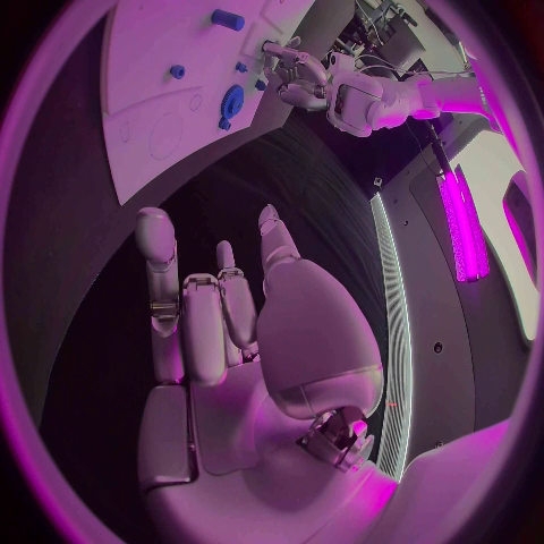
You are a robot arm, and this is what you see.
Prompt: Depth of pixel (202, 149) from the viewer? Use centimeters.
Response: 27.2 centimeters

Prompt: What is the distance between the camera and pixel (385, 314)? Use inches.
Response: 47.3 inches

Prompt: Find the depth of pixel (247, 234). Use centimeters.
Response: 76.9 centimeters

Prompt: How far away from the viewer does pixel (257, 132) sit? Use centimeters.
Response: 49.0 centimeters

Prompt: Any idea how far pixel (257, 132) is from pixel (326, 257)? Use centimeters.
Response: 78.8 centimeters

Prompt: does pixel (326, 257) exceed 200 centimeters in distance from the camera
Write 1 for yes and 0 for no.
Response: 0

